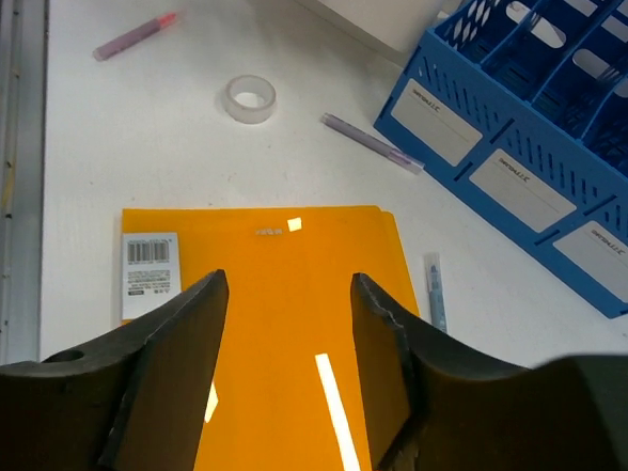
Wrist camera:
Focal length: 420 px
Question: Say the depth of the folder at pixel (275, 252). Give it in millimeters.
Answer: 365 mm.

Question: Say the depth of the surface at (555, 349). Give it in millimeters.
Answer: 394 mm.

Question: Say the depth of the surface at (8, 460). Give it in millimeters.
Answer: 43 mm.

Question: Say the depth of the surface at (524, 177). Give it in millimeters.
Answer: 385 mm.

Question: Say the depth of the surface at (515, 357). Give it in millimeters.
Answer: 380 mm.

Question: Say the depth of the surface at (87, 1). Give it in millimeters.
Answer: 450 mm.

